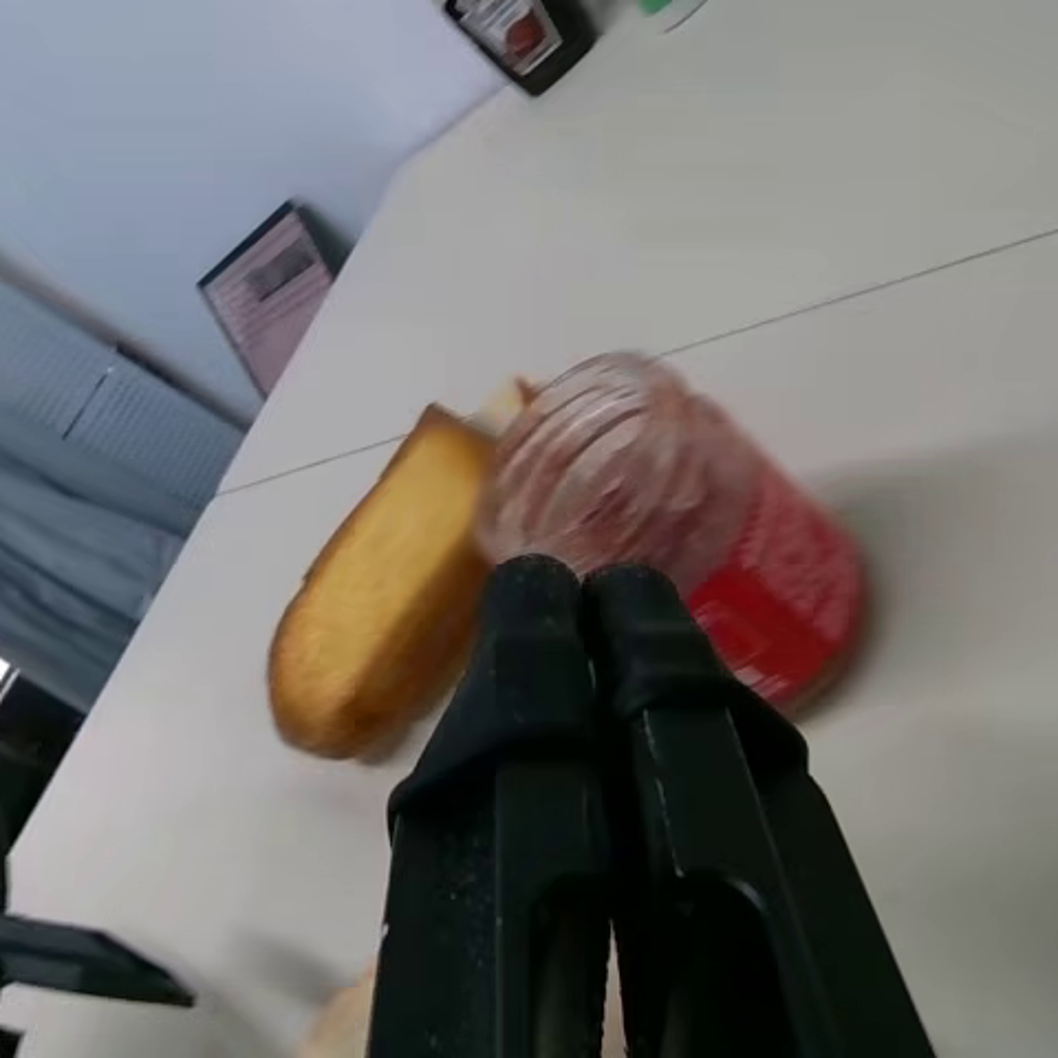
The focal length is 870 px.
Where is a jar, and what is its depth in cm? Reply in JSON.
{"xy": [620, 468], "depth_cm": 17.7}
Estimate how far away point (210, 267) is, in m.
1.216
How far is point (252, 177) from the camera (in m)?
0.999
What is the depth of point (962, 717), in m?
0.177
